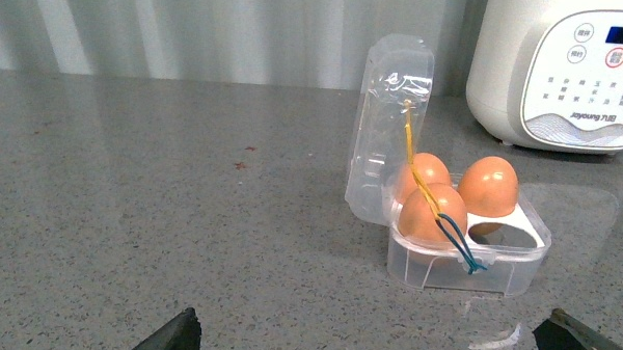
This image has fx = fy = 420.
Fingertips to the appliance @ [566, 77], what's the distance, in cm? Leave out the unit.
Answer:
42.8
